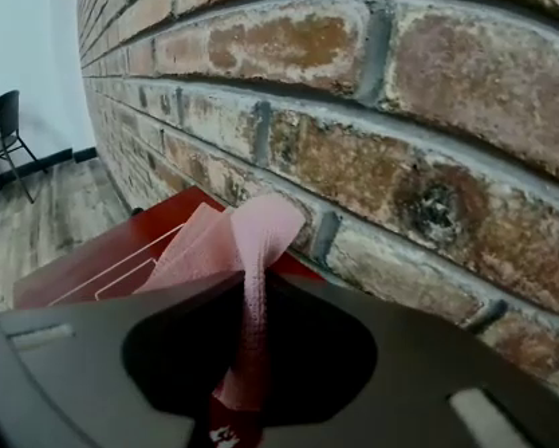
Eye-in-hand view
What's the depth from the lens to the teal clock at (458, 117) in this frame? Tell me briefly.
I don't see any teal clock in this image.
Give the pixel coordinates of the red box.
(98, 268)
